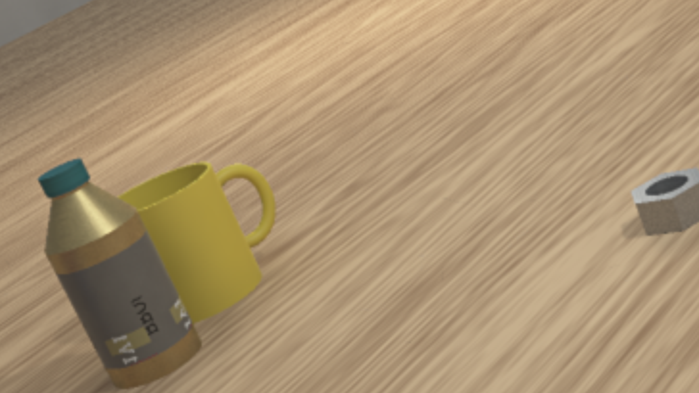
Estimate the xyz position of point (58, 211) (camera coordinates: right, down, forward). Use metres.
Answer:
(-0.181, 0.010, 0.834)

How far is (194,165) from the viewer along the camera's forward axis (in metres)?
0.969

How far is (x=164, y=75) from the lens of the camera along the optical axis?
7.060 feet

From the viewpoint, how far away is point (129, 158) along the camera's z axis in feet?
5.273

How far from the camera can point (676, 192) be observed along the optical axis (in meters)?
0.732

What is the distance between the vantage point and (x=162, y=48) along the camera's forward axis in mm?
2498

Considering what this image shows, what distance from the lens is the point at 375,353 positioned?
74.6cm

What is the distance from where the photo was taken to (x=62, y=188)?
830mm

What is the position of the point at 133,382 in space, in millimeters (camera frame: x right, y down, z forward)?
(-138, 119, 851)

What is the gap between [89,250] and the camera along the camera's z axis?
82.4 centimetres

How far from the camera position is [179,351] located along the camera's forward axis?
0.854 m

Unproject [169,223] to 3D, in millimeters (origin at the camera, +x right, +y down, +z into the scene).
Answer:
(-121, 18, 906)
